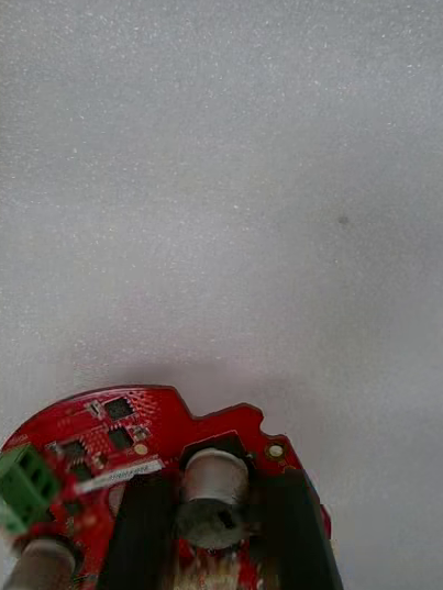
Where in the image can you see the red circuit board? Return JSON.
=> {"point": [100, 442]}
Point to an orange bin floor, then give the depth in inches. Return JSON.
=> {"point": null, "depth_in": null}
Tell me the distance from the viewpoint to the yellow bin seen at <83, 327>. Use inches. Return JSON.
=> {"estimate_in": null}
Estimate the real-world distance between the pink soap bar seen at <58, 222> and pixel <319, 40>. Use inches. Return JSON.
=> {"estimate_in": null}
